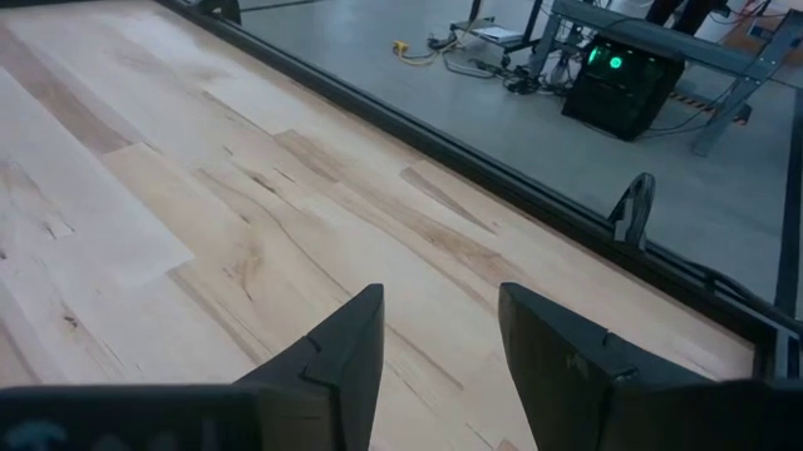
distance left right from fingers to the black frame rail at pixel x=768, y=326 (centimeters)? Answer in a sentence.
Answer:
The off-center distance of the black frame rail at pixel x=768, y=326 from the gripper centerline is 24 centimeters to the right.
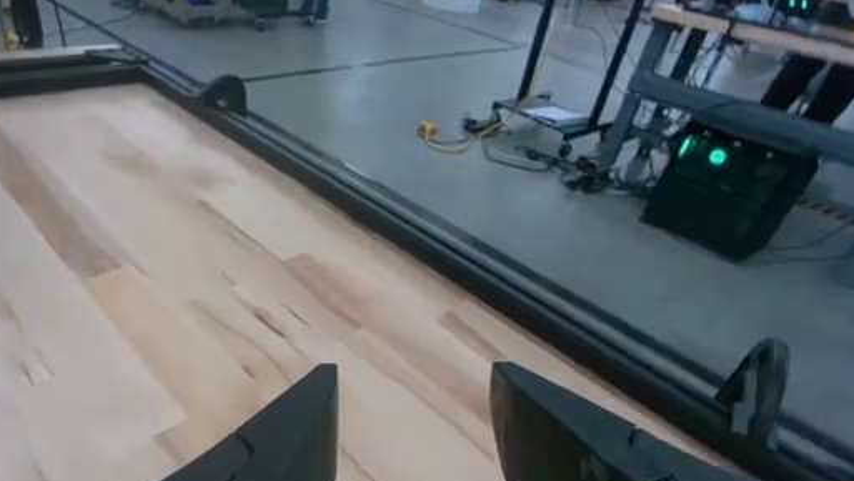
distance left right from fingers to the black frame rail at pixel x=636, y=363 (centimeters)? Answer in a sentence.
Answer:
The off-center distance of the black frame rail at pixel x=636, y=363 from the gripper centerline is 17 centimeters to the right.
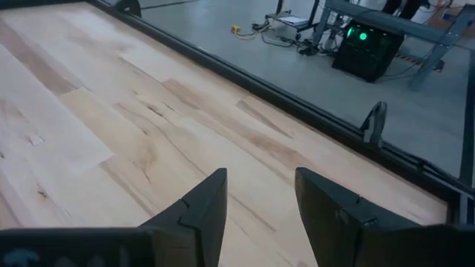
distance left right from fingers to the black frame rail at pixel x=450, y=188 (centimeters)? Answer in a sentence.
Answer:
The off-center distance of the black frame rail at pixel x=450, y=188 from the gripper centerline is 24 centimeters to the right.
